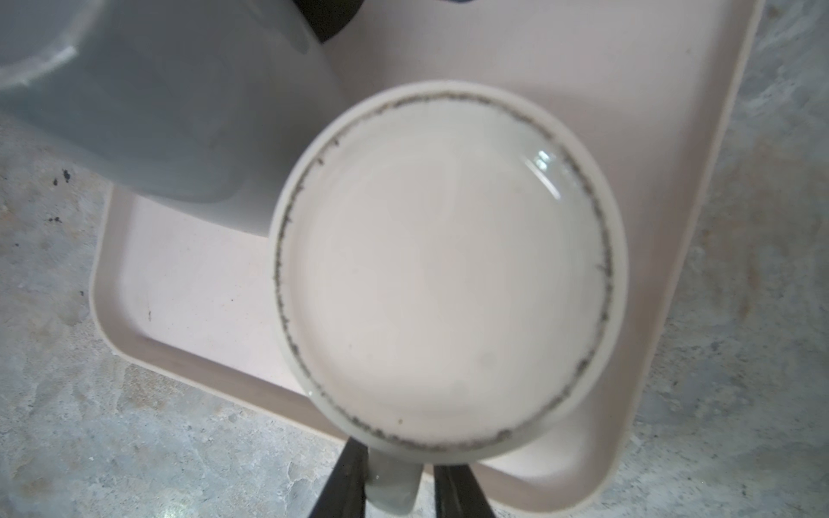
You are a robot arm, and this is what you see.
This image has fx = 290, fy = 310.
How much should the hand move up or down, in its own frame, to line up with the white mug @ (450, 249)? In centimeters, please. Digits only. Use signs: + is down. -6.4
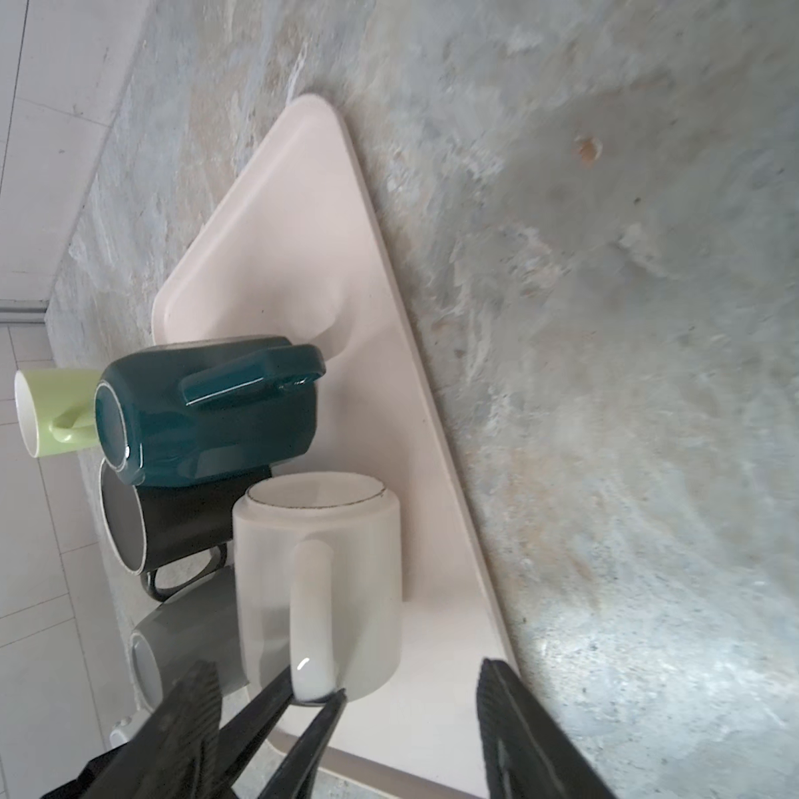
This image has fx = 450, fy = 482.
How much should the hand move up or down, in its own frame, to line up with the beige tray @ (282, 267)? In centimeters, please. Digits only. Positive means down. -4.0
